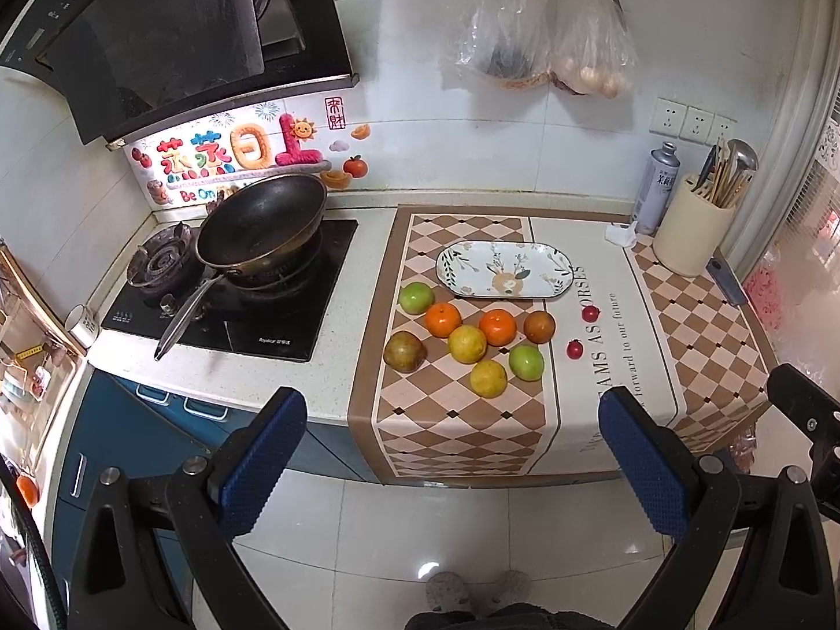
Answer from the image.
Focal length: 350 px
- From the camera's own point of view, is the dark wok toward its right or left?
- Left
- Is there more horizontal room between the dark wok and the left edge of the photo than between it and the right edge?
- No
